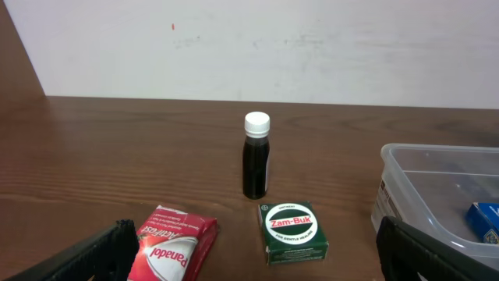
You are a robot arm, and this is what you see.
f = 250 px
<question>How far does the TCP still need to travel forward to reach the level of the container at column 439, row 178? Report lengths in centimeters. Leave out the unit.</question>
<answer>16.7</answer>
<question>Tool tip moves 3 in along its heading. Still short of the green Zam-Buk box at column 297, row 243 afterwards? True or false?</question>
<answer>true</answer>
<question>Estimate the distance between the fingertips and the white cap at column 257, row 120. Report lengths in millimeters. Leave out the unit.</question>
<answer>203</answer>
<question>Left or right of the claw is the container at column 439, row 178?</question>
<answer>right</answer>
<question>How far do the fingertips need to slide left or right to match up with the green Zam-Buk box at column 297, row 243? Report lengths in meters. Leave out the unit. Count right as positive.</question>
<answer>+0.048</answer>
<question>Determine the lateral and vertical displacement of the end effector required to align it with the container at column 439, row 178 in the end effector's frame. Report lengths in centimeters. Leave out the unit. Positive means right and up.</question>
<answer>+21.4, -9.1</answer>
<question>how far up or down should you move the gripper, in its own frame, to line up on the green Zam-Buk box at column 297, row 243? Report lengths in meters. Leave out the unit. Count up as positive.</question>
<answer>-0.134</answer>
